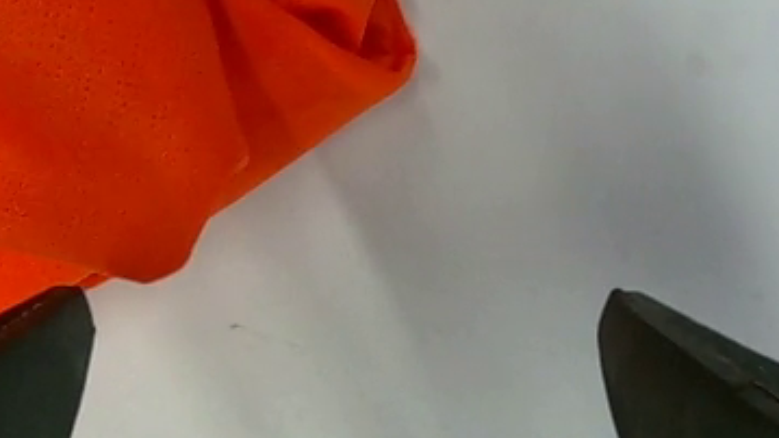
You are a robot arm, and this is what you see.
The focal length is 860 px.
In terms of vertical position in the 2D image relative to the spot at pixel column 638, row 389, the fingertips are further up.
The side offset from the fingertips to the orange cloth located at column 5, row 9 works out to 56 mm to the left.
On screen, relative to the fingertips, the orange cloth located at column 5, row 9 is higher.
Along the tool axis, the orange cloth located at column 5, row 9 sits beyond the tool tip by 30 mm.
